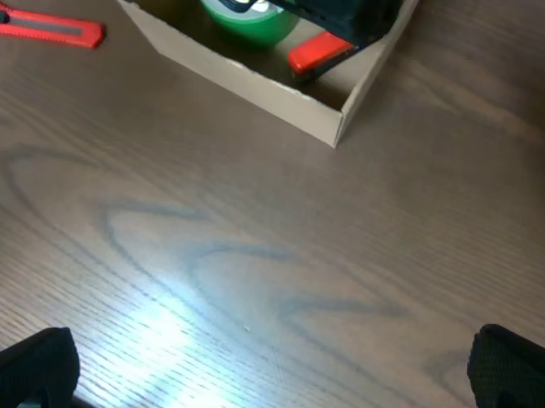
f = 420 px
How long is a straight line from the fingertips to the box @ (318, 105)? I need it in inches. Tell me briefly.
Around 8.1 inches, I'd say.
